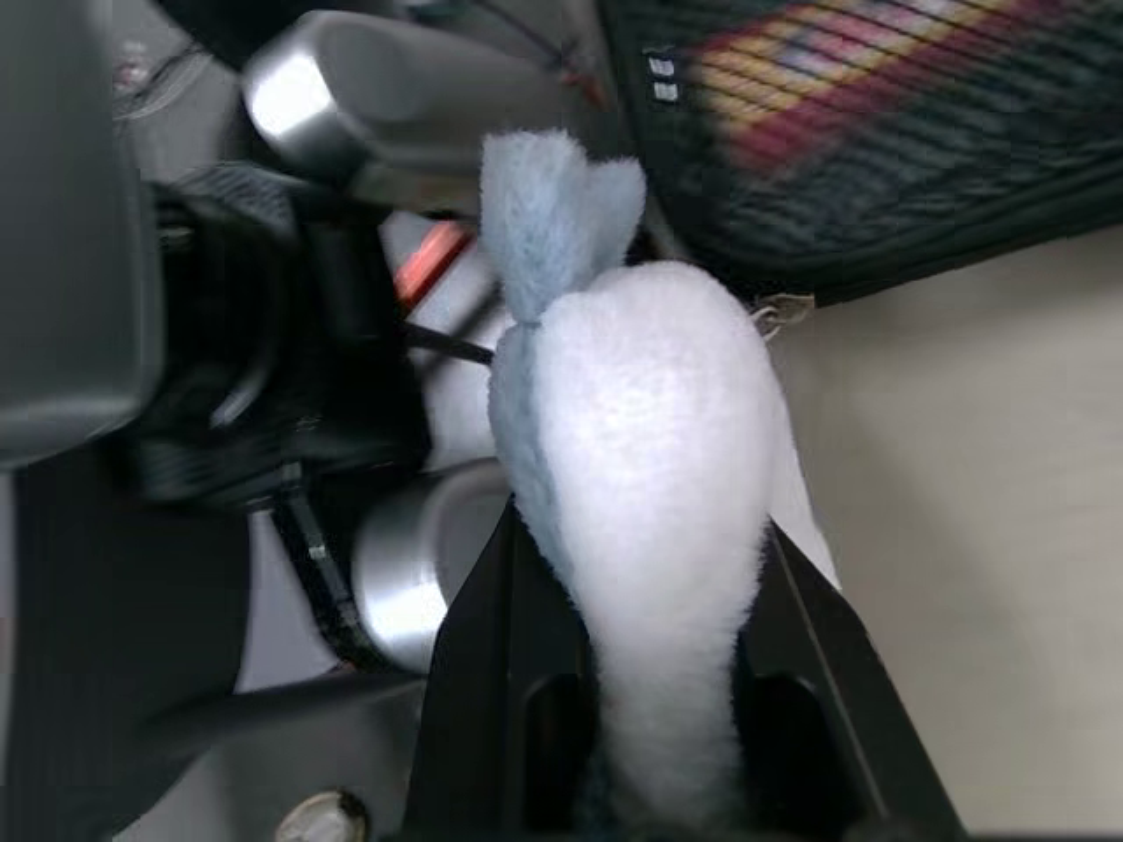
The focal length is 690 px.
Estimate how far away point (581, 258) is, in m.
0.067
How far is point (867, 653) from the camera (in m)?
0.064
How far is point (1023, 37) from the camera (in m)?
0.153
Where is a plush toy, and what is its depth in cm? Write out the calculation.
Pixel: (643, 474)
Opposite edges: (540, 131), (733, 697)
Apparent size = √((733 - 540)² + (697 - 131)²) = 598 px
Physical size ≈ 5.9 cm
Depth = focal length × physical size / apparent size = 690 × 5.9 / 598 = 6.8 cm
